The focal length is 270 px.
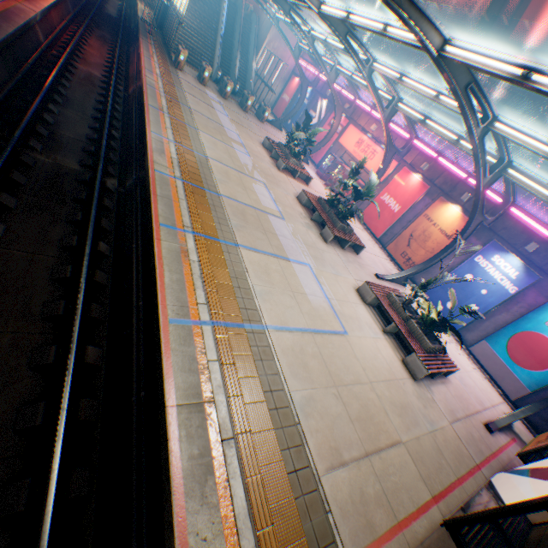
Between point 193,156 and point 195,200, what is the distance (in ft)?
11.8

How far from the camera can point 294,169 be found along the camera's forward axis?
18.4 m

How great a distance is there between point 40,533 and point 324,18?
54.3 ft

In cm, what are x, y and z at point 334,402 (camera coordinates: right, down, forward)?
(139, 296, 629)

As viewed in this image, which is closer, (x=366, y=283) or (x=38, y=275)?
(x=38, y=275)

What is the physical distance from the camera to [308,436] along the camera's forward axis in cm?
529

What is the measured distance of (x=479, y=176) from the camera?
1057 centimetres

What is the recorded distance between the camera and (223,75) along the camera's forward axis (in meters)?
27.8

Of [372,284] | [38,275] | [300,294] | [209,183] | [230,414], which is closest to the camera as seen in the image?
[230,414]

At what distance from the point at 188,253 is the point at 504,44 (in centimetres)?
2703

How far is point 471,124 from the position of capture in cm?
857

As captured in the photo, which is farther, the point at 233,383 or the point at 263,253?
the point at 263,253

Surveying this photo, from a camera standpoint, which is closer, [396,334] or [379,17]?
[396,334]

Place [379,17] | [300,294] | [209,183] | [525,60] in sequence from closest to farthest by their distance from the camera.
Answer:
1. [300,294]
2. [209,183]
3. [525,60]
4. [379,17]

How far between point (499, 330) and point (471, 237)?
4.90m

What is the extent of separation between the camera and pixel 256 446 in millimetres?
4602

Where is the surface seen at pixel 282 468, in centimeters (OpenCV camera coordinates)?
(14, 326, 459)

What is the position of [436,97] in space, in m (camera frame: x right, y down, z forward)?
(6.11, -6.65, 10.31)

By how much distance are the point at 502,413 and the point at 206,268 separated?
43.5ft

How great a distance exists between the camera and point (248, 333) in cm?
629

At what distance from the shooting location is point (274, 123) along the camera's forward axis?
2784 centimetres

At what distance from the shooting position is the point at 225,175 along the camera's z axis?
1188 cm

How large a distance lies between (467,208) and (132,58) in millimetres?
24935
